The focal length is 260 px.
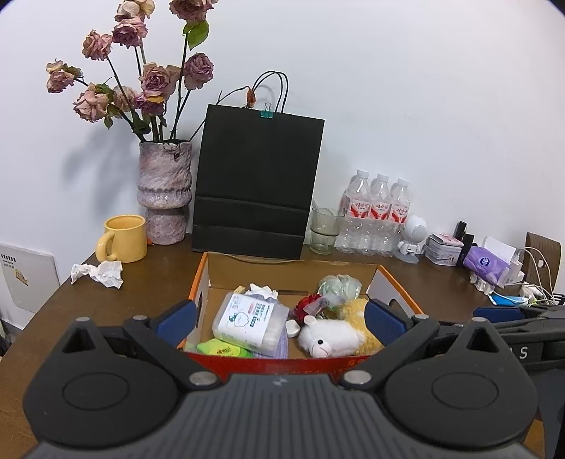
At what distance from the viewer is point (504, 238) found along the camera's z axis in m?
0.818

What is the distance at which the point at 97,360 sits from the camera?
55 mm

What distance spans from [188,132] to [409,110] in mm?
596

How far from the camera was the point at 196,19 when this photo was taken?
296mm

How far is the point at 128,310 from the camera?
0.357m

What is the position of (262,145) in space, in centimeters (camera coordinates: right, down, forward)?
(-3.8, -18.9, 52.9)

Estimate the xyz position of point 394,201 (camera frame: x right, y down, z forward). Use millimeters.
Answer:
(310, -96, 670)

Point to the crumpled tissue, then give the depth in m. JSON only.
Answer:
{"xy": [99, 274], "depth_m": 0.403}

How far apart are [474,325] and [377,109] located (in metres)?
0.676

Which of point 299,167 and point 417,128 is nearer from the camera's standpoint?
point 299,167

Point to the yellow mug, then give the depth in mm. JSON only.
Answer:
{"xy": [125, 238], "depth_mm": 464}

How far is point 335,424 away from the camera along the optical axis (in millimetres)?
43

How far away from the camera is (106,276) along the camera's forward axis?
40.3 centimetres

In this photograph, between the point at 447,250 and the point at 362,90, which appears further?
the point at 447,250

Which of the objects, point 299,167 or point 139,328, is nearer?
point 139,328

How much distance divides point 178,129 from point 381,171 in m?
0.550

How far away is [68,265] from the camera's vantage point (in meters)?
0.687

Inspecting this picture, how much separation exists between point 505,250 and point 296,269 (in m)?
0.636

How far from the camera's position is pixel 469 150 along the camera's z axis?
0.667 m
